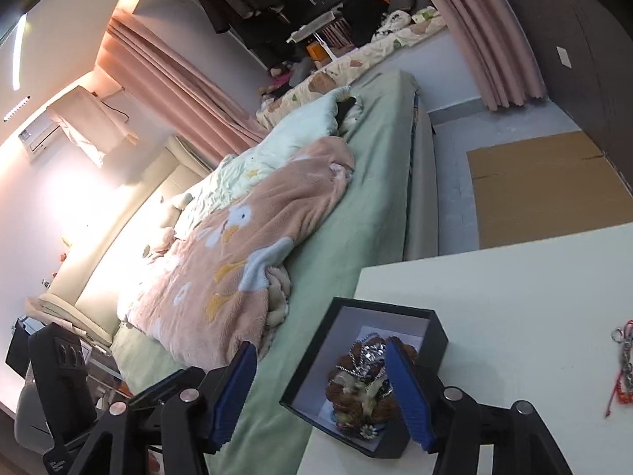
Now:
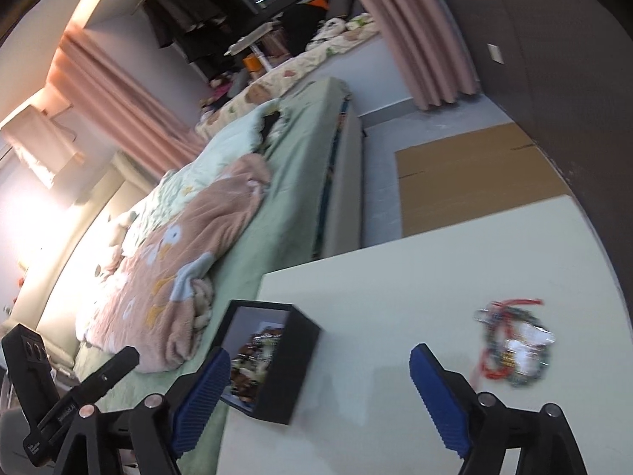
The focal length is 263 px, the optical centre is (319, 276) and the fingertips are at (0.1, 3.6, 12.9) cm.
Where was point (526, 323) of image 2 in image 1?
out of view
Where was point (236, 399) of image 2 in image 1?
[327, 421]
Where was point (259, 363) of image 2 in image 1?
[366, 381]
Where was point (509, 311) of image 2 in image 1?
out of view
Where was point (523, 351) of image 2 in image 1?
out of view
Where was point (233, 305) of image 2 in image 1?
[336, 303]
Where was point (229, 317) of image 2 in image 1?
[331, 318]
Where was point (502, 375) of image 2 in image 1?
out of view
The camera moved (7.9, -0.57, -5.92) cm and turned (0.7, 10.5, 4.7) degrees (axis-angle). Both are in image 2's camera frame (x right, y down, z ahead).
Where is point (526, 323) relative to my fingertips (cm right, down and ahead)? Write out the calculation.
In image 1: out of view, so can't triangulate
Estimated depth ≈ 16.7 cm
Right of the camera ≈ 17.4 cm
Down from the camera ≈ 4.0 cm
From the fingertips = (right, down, depth) - fingertips = (17.4, 4.0, 16.7) - (0.1, 3.6, 12.9) = (17.3, 0.4, 3.8) cm
Is that point where the fingertips would close? no
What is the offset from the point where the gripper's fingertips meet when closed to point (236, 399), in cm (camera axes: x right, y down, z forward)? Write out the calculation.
In image 1: (327, 421)
Lens distortion: too large to triangulate
Estimated depth ≈ 25.4 cm
Right of the camera ≈ -9.0 cm
Down from the camera ≈ 13.5 cm
From the fingertips = (right, down, depth) - fingertips = (-9.0, 13.5, 25.4) - (0.1, 3.6, 12.9) = (-9.1, 9.9, 12.5) cm
Is that point where the fingertips would close? no
